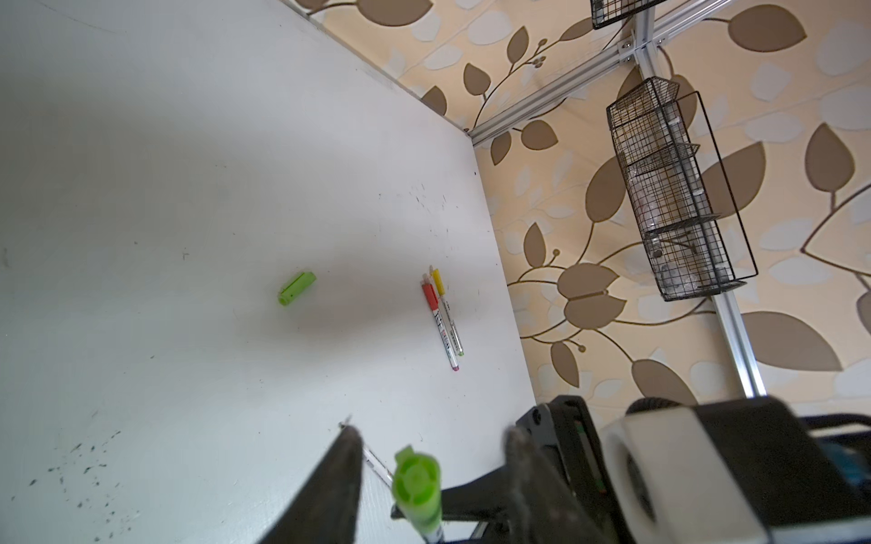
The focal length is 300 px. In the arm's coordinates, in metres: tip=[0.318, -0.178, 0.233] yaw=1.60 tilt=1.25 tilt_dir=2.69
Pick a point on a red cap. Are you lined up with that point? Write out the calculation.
Red cap: at (428, 288)
Spot straight below the gripper: (180, 453)
Offset right in the picture ≈ 0.242 m
Offset up in the picture ≈ 0.211 m
Picture right, in the arm's axes = (cos(yaw), sin(yaw)) = (cos(1.60), sin(1.60)) = (-0.029, 1.000)
Picture up, in the arm's axes = (-sin(yaw), cos(yaw)) = (-1.000, -0.029)
Move = offset right × picture right + offset up × picture up = 0.242 × (-0.029, 1.000) + 0.211 × (-1.000, -0.029) = (-0.218, 0.236) m
Goal = tip + move = (0.318, -0.178) + (-0.218, 0.236) = (0.100, 0.058) m
Length of the move = √((-0.218)² + 0.236²) = 0.321 m
Lined up (within 0.02 m)? 0.321 ≥ 0.02, so no
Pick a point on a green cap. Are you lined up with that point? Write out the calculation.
Green cap: at (304, 280)
Spot straight below the gripper: (180, 453)
Offset right in the picture ≈ 0.048 m
Offset up in the picture ≈ 0.140 m
Picture right, in the arm's axes = (cos(yaw), sin(yaw)) = (cos(1.60), sin(1.60)) = (-0.029, 1.000)
Picture up, in the arm's axes = (-sin(yaw), cos(yaw)) = (-1.000, -0.029)
Move = offset right × picture right + offset up × picture up = 0.048 × (-0.029, 1.000) + 0.140 × (-1.000, -0.029) = (-0.141, 0.044) m
Goal = tip + move = (0.318, -0.178) + (-0.141, 0.044) = (0.177, -0.134) m
Length of the move = √((-0.141)² + 0.044²) = 0.148 m
Lined up (within 0.02 m)? 0.148 ≥ 0.02, so no
